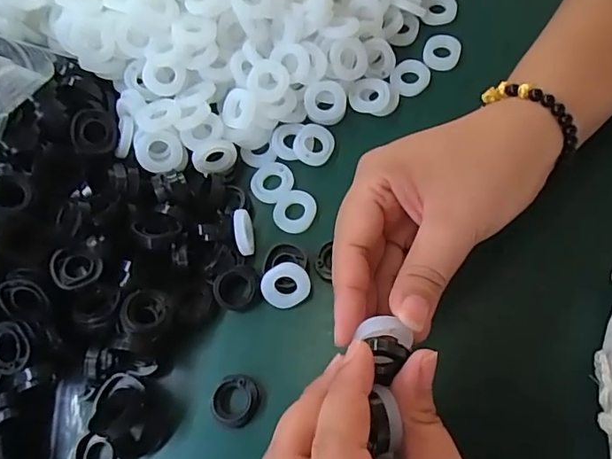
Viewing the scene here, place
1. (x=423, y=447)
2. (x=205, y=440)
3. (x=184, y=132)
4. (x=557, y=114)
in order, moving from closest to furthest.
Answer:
(x=423, y=447) → (x=557, y=114) → (x=205, y=440) → (x=184, y=132)

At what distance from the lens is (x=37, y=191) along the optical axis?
28.5 cm

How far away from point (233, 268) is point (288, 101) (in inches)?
4.42

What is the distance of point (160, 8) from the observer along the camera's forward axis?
1.016 ft

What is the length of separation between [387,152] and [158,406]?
17.8 centimetres

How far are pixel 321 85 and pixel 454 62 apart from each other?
0.097 meters

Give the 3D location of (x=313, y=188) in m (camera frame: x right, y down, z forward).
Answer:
(0.005, -0.027, 0.318)

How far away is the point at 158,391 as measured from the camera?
0.270 meters

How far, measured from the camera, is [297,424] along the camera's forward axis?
18.3 cm

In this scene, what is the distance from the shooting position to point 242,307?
0.287 m

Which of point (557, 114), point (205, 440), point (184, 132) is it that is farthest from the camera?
point (184, 132)

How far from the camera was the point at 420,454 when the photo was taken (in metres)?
0.179

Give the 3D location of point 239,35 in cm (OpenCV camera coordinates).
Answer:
(-4.3, -12.8, 32.6)

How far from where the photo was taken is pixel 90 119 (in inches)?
12.10

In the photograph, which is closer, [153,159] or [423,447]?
[423,447]

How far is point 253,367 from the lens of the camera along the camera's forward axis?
28.0 cm

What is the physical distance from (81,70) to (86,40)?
0.019m

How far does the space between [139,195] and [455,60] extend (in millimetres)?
225

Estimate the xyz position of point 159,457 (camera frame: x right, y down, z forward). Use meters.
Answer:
(-0.076, 0.120, 0.266)

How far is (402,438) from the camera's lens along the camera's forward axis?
0.181 m

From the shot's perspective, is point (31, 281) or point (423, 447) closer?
point (423, 447)

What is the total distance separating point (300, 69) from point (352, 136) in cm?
5.4

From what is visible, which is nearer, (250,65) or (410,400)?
(410,400)
